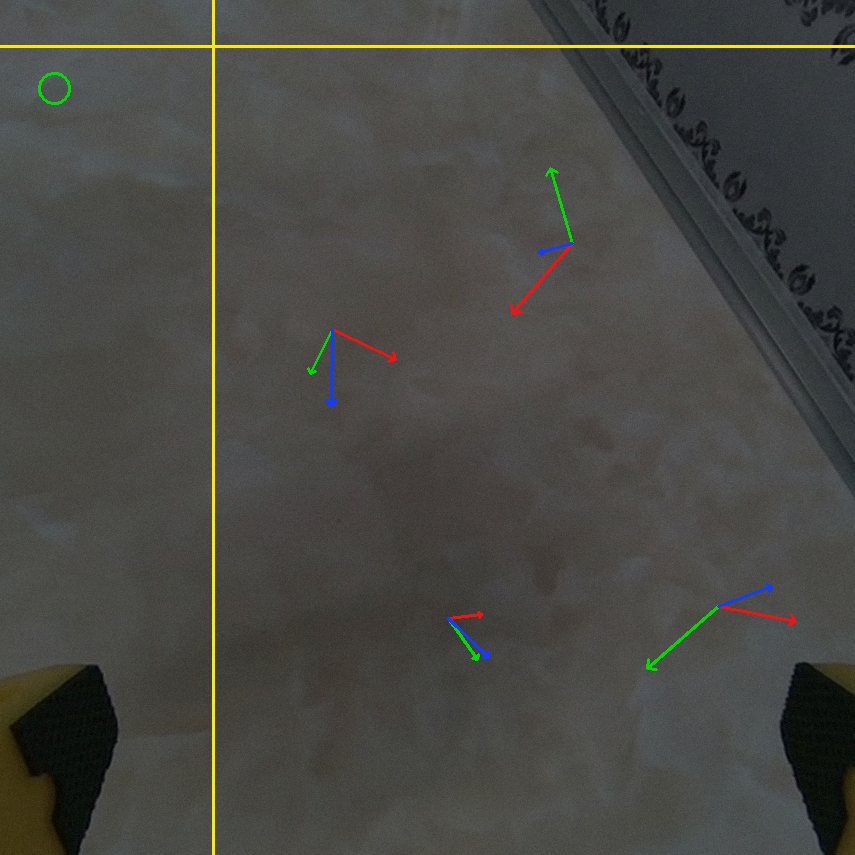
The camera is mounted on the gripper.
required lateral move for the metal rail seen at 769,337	Right
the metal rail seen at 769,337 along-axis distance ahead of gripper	18.7 cm
